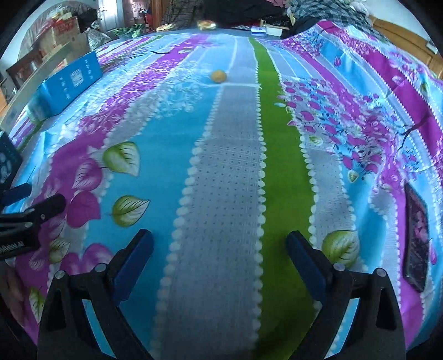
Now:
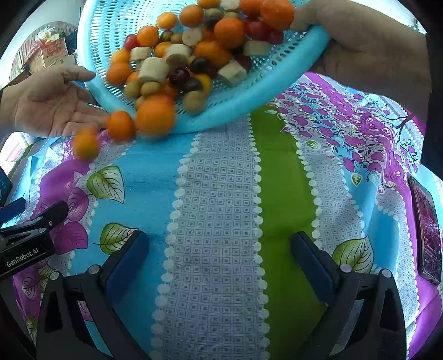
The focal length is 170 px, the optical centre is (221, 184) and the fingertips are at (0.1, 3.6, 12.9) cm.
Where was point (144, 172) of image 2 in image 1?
[159, 150]
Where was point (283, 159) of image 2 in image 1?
[286, 150]
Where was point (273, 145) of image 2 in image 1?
[278, 137]
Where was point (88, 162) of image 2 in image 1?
[103, 137]
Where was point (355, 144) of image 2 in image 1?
[356, 144]
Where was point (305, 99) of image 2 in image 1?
[315, 95]
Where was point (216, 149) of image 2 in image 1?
[227, 135]
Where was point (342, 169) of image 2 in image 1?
[340, 165]
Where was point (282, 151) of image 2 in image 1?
[286, 143]
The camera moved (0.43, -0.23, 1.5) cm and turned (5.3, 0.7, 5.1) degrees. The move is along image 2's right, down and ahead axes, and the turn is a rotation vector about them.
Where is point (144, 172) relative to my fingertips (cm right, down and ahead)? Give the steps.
Same point in image 1: (159, 150)
Lens distortion: too large to triangulate
Depth ≈ 13.7 cm
Right of the camera ≈ -6.7 cm
Down from the camera ≈ -1.1 cm
Offset = (right, down, depth) - fingertips = (-6.7, -1.1, 13.7) - (0.1, 3.6, 12.9) = (-6.8, -4.7, 0.8) cm
If I closed now, would that point be between the fingertips? no
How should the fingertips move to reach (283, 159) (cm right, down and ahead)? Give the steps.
Same point in image 1: (286, 150)
Lens distortion: small
Corrected for the turn = (286, 150) rotated by (-5.3, -0.7, -5.1) degrees = (280, 161)
Parallax in x = 280 - 283 = -3 px, too small to triangulate
Depth ≈ 14.6 cm
Right of the camera ≈ 5.6 cm
Down from the camera ≈ -2.3 cm
Offset = (right, down, depth) - fingertips = (5.6, -2.3, 14.6) - (0.1, 3.6, 12.9) = (5.5, -5.9, 1.7) cm
If I closed now, would that point be between the fingertips? no
